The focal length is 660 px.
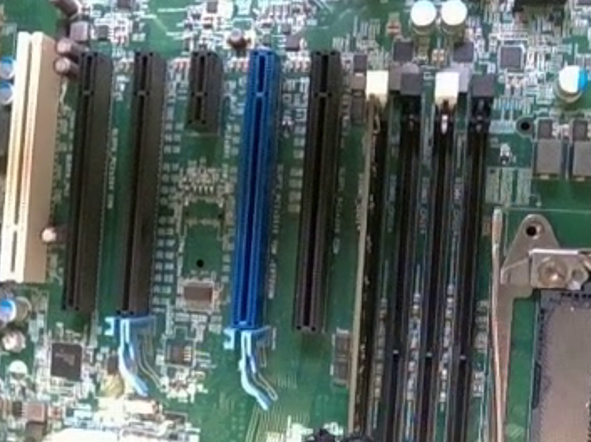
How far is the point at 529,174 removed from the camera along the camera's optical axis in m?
0.206

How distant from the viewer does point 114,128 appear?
235 millimetres

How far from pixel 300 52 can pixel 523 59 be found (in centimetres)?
7.1

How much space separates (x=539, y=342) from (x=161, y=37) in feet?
0.532

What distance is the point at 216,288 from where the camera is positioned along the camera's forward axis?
0.222 m

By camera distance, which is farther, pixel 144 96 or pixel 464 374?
pixel 144 96

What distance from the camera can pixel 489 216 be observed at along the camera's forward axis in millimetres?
207

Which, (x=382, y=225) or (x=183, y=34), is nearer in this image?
(x=382, y=225)

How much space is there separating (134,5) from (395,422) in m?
0.169

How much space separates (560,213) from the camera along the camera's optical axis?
203 mm

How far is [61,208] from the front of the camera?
0.774ft

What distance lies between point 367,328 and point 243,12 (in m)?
0.115

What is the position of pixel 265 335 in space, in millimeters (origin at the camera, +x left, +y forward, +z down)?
(10, 214, 38)

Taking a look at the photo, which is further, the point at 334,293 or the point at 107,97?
the point at 107,97

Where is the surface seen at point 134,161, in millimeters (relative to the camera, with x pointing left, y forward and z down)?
(54, 223, -20)

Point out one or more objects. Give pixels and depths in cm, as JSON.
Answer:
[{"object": "ram", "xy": [370, 268], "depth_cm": 21.0}, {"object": "motherboard", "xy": [205, 200], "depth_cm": 22.7}]

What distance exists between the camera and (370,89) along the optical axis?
0.200 m

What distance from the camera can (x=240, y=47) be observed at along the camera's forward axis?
0.752 feet
